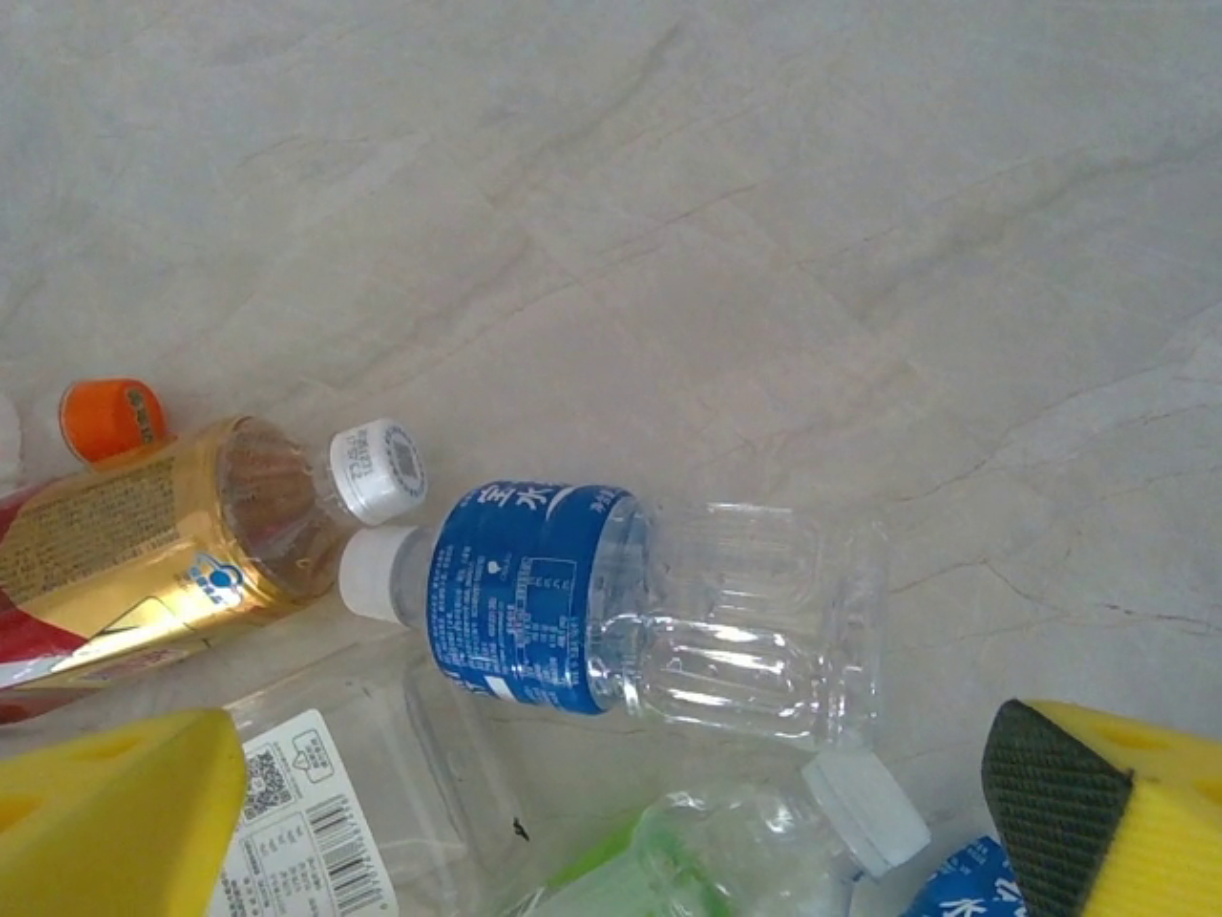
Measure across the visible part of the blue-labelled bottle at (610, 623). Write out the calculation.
Physical size: about 6.0 cm
Edges: (597, 713), (630, 494)
Apparent size = sqrt((630 - 597)^2 + (713 - 494)^2) = 221 px
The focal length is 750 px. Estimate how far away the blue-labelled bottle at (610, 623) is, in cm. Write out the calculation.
Distance from the camera = focal length * physical size / apparent size = 750 * 6.0 / 221 = 20.4 cm
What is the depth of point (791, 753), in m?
0.23
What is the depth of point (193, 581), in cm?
21.4
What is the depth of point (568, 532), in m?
0.20
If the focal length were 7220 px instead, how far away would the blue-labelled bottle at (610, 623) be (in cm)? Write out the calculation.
Distance from the camera = focal length * physical size / apparent size = 7220 * 6.0 / 221 = 196.0 cm
